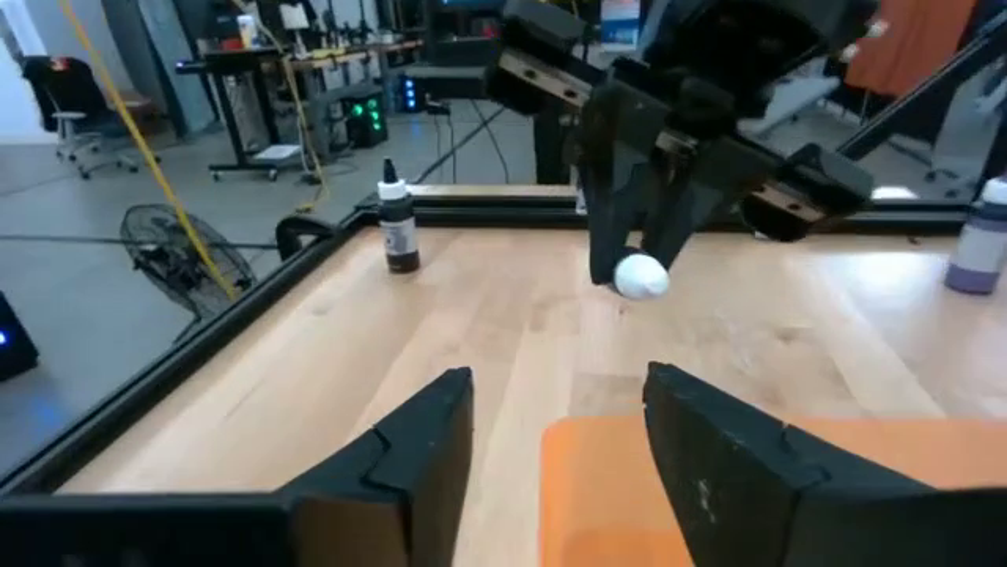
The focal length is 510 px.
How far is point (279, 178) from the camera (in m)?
4.023
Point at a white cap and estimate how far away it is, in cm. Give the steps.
Pixel: (641, 274)
Opposite edges: (616, 277), (667, 277)
Size in pixels = 667 - 616 = 51 px
Physical size: about 1.9 cm
Distance from the camera = focal length * physical size / size in pixels = 510 * 1.9 / 51 = 19.0 cm
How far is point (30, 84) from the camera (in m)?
4.375
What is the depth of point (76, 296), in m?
2.378
